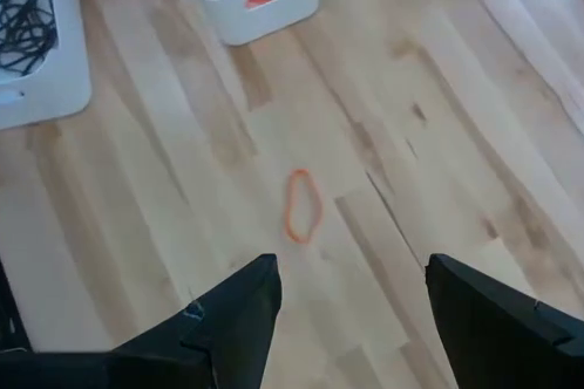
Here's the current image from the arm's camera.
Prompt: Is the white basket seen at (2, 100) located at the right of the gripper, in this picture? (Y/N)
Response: N

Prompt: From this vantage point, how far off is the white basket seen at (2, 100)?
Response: 35.0 centimetres

